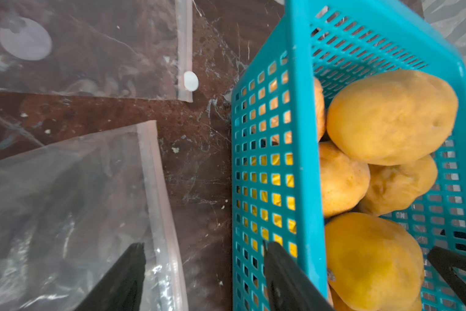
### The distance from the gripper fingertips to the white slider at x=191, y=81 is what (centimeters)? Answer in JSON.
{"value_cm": 12.3}

